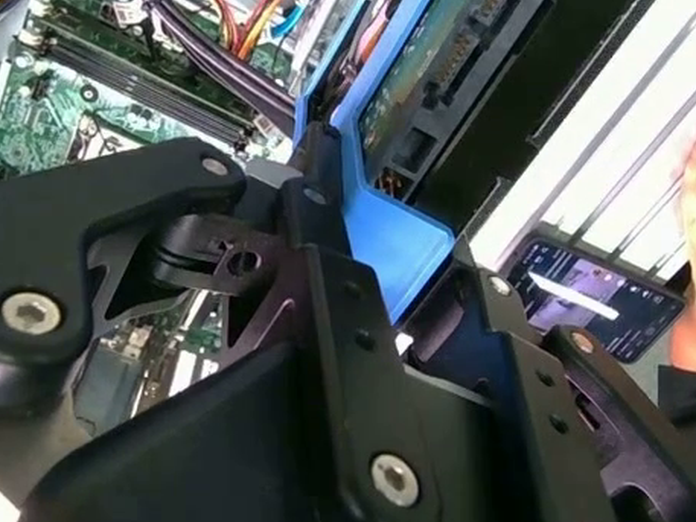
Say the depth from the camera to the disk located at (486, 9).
Approx. 4.6 in.
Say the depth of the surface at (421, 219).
Approx. 5.0 in.
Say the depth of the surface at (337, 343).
Approx. 3.1 in.
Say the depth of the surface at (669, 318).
Approx. 20.3 in.
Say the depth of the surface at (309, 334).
Approx. 3.2 in.
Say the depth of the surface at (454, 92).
Approx. 4.9 in.
